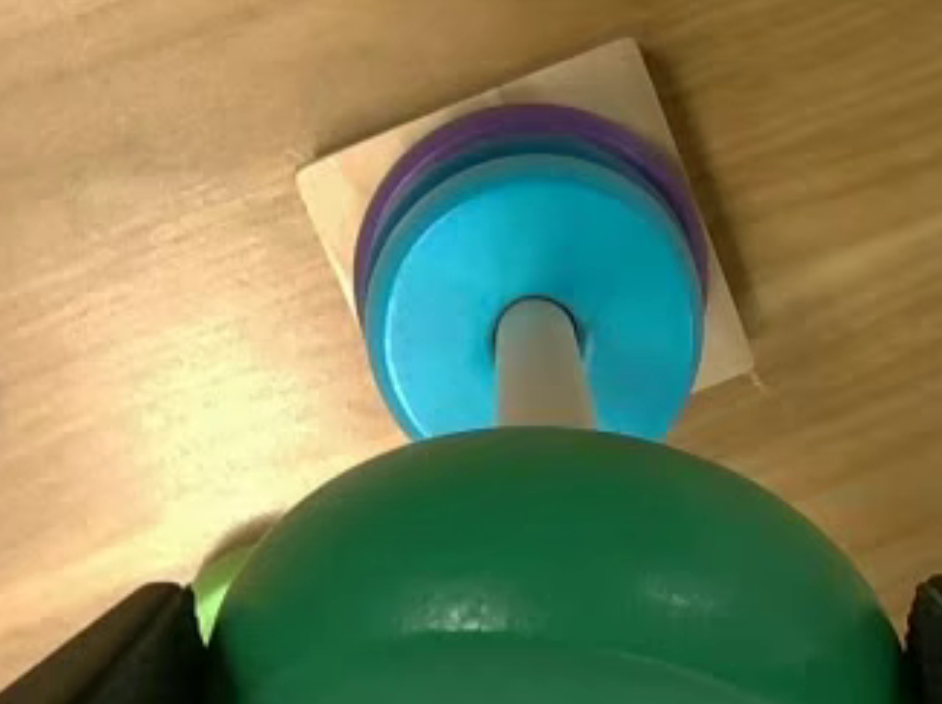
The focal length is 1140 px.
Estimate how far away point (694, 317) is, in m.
0.21
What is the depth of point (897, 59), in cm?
27.8
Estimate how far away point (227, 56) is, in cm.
27.3
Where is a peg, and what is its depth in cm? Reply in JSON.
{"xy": [540, 366], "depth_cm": 17.0}
